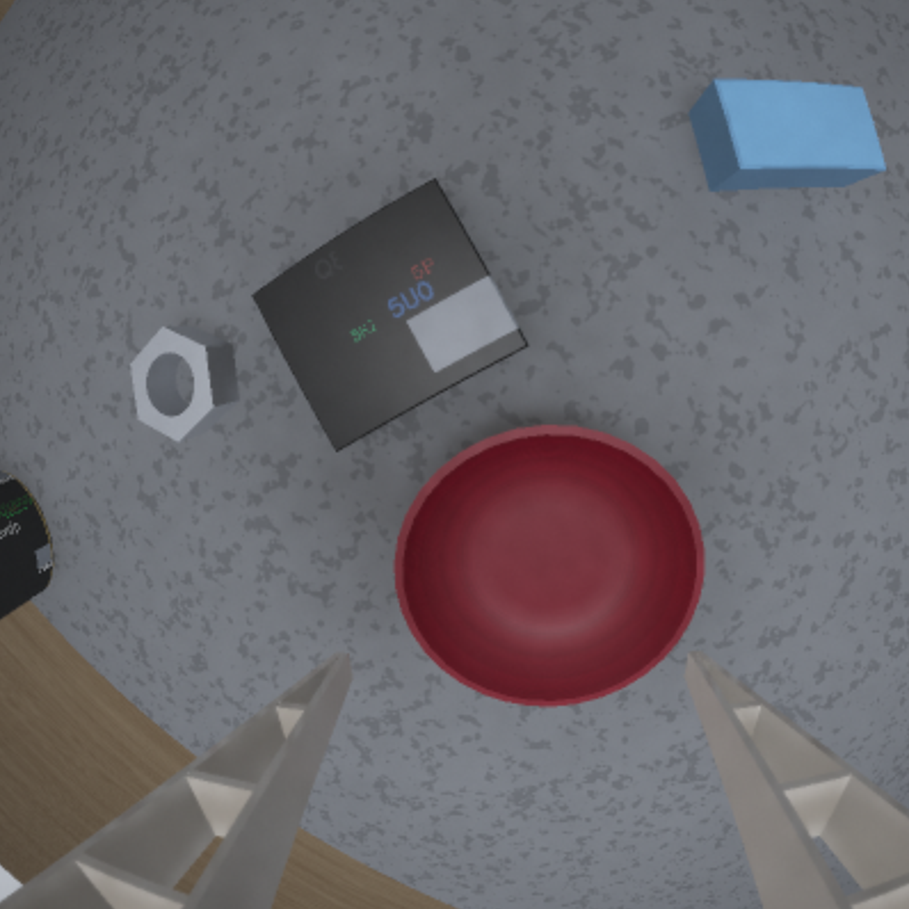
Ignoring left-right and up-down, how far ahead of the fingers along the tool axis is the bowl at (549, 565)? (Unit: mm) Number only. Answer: 74
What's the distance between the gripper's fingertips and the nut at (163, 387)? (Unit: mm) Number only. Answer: 173
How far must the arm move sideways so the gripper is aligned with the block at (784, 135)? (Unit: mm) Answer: 85 right
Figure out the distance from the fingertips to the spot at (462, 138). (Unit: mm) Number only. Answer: 175
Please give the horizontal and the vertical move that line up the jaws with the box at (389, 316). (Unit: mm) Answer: 42 left and 88 up
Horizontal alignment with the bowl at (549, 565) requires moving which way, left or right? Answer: right
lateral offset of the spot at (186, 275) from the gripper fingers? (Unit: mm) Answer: 134 left
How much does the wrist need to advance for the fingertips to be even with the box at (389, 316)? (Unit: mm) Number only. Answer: 58
